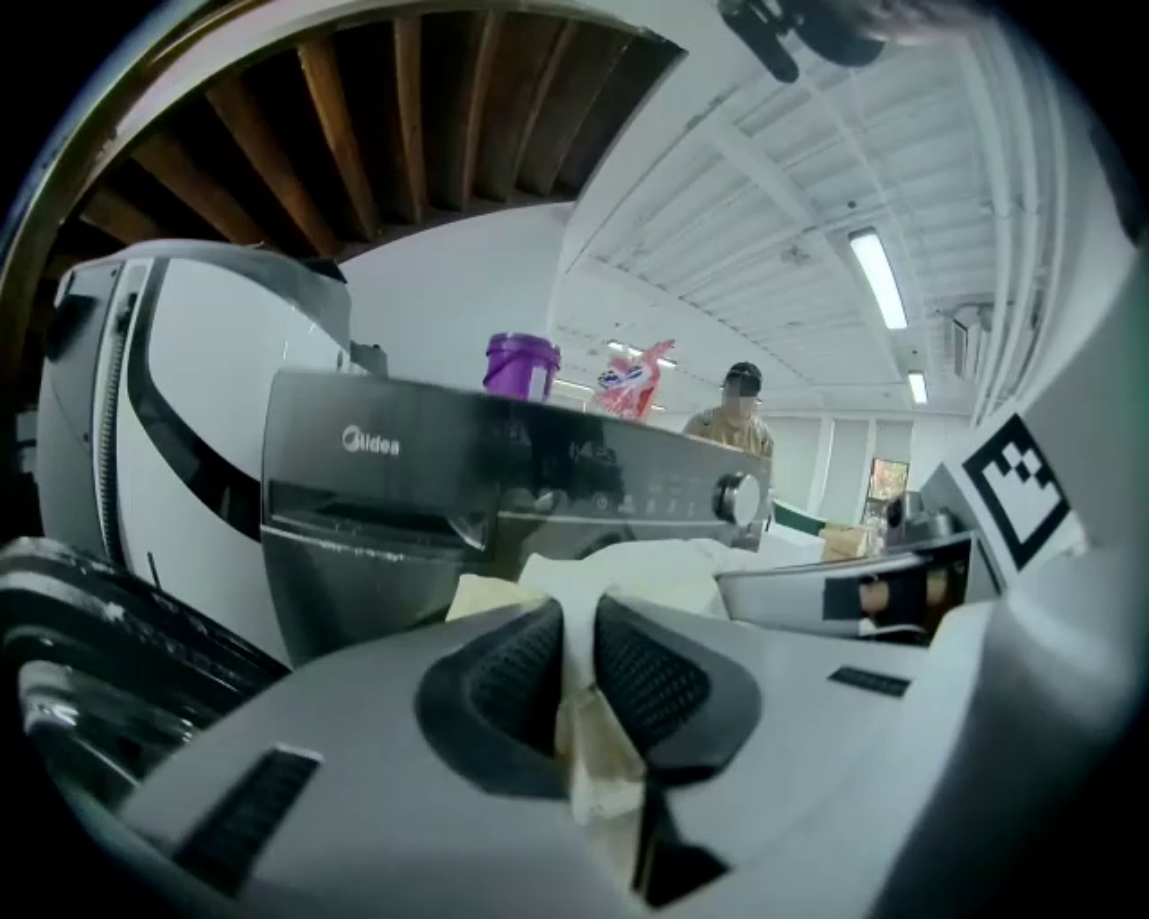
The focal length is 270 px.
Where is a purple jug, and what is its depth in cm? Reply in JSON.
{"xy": [523, 365], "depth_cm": 50.4}
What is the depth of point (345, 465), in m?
0.16
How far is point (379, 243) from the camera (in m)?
1.05
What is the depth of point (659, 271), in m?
2.18
